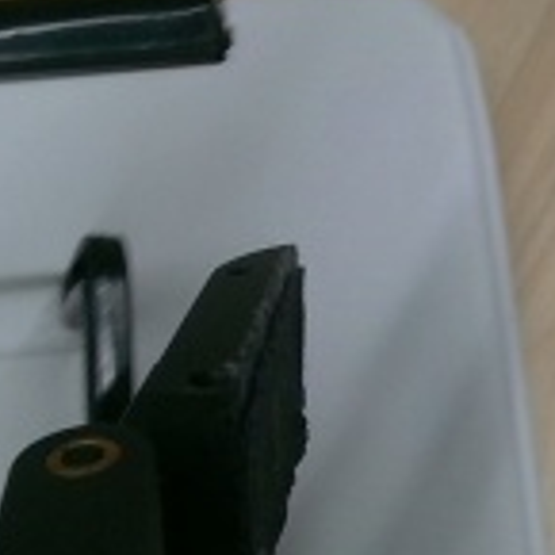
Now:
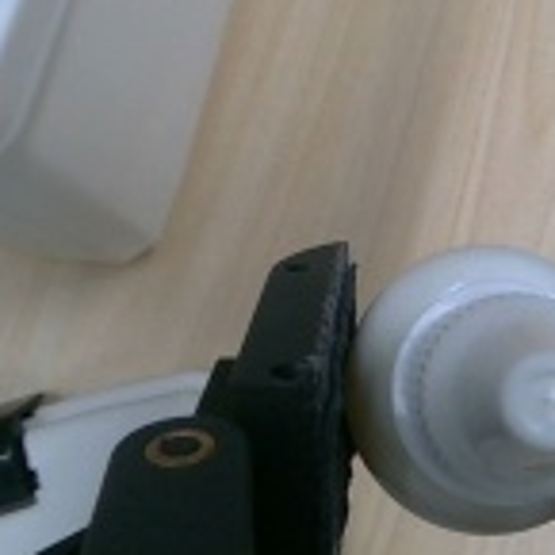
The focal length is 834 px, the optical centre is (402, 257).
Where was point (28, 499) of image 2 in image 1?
[216, 56]
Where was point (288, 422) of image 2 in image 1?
on the gripper
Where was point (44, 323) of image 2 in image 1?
out of view
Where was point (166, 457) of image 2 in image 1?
on the gripper
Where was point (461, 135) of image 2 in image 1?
out of view
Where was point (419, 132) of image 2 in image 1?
out of view
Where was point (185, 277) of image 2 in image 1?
out of view
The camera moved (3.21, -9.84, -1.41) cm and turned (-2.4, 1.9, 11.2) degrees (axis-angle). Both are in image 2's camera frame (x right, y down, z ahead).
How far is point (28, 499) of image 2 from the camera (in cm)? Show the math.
In image 1: (216, 56)
Lens distortion: small
With the camera's turn undone = (216, 56) rotated by (2.4, -1.9, -11.2) degrees = (145, 61)
Shift in y = 61 - 499 = -438 px
Pixels from centre = 61 - 257 = -196 px
Depth = (focal length · move down - pixels from centre · move ahead) / shift = (834 · (-9.84) - (-196) · (-1.41)) / (-438) = (-8206.56 - 276.36) / (-438) = -8482.92 / (-438) = 19.4 cm
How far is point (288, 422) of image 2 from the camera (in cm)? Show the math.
In image 1: it moves with the camera, so can't triangulate
Estimated depth ≈ 7.5 cm
